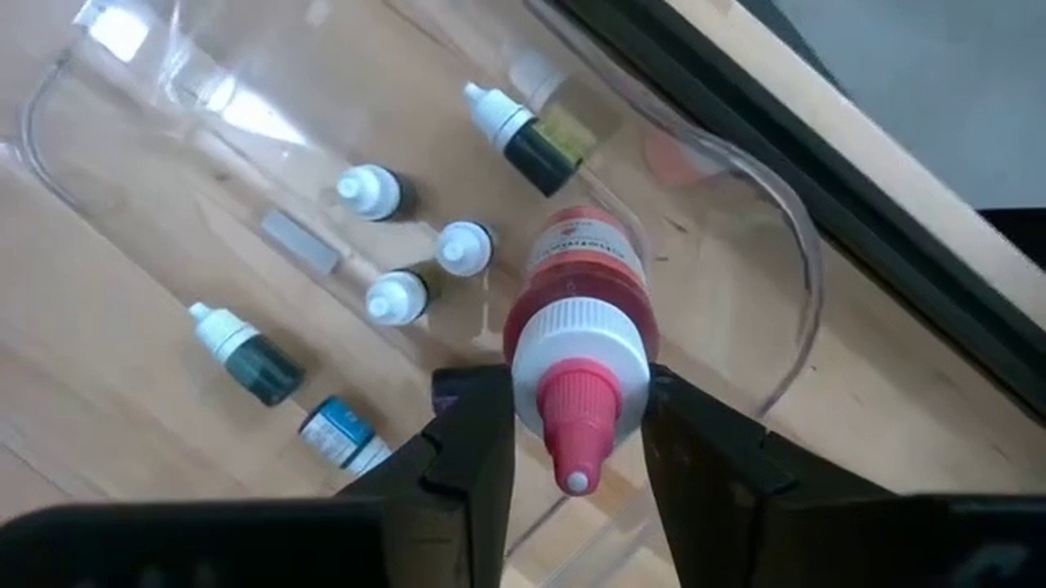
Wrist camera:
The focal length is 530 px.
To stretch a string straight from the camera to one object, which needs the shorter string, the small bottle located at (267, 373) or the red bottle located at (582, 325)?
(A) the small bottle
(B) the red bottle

(B) the red bottle

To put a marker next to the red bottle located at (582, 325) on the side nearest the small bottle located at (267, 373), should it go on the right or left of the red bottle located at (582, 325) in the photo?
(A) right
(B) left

(B) left

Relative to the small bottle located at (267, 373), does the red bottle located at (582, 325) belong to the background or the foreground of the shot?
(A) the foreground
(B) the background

(A) the foreground

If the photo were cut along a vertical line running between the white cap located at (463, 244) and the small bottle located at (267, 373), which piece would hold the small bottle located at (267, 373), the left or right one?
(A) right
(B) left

(B) left

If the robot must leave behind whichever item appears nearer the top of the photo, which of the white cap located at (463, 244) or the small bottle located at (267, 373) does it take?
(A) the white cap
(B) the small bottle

(B) the small bottle

